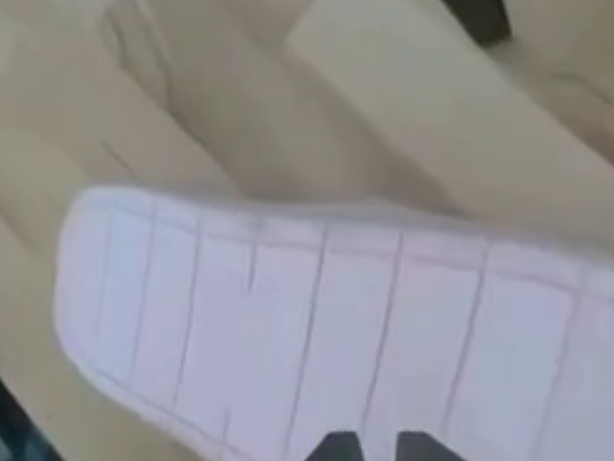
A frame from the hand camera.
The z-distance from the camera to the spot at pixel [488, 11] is 257 millimeters.
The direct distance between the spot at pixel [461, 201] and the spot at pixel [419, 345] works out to 82 millimeters.
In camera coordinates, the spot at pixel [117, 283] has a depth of 293 millimeters.
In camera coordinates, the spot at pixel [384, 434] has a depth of 220 millimeters.
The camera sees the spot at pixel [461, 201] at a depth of 282 millimeters.
